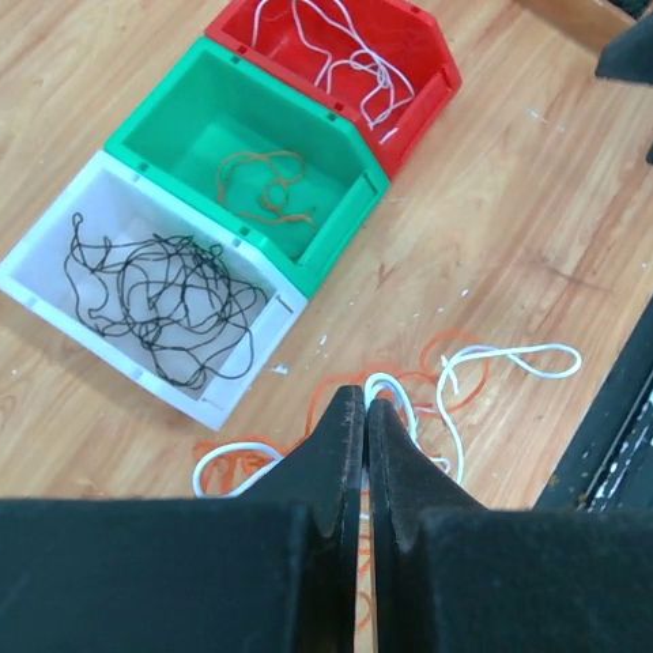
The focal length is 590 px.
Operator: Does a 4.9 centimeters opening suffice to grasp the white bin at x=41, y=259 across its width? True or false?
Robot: false
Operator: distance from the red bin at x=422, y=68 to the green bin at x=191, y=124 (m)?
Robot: Looks like 0.20 meters.
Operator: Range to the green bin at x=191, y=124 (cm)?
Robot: Looks like 49 centimeters.
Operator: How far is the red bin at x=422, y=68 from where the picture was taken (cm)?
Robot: Close to 51 centimeters.
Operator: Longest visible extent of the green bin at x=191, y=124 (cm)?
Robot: Maybe 18 centimeters.
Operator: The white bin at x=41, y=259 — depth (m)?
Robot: 0.41 meters, roughly.
